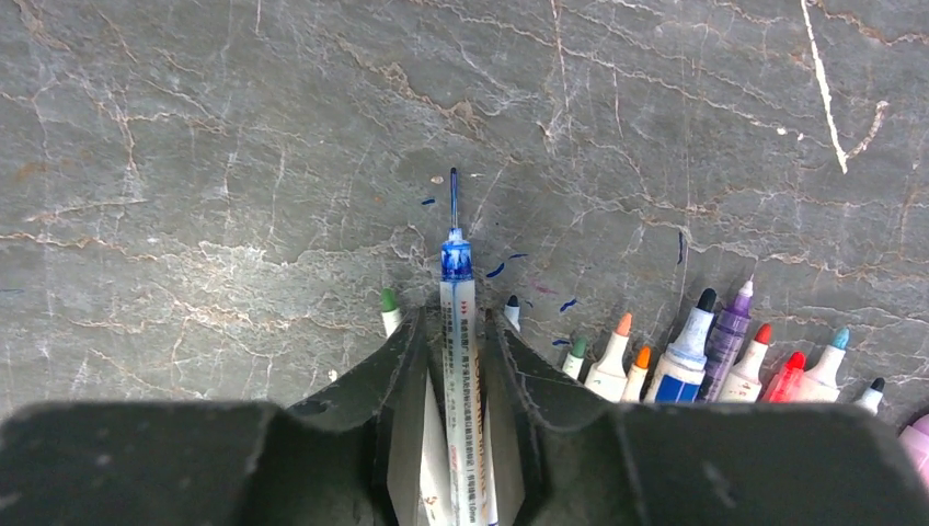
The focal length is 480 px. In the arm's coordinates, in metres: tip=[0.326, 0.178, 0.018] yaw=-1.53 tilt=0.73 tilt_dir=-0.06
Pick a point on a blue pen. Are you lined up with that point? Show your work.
Blue pen: at (456, 269)
Going straight down, the gripper lands at: (457, 317)
Gap right in the image: about 0.000 m
Gap up in the image: about 0.015 m
Image right, in the arm's axes = (cos(yaw), sin(yaw)) = (cos(-1.53), sin(-1.53)) = (0.041, -0.999)
Image up, in the arm's axes = (-sin(yaw), cos(yaw)) = (0.999, 0.041)
Move = gap right * image right + gap up * image up = 0.000 * (0.041, -0.999) + 0.015 * (0.999, 0.041) = (0.015, 0.001) m
New position = tip + move = (0.326, 0.178) + (0.015, 0.001) = (0.341, 0.179) m
Length of the move = sqrt(0.015^2 + 0.001^2) = 0.015 m
Lined up (within 0.02 m)? 0.015 < 0.02, so yes
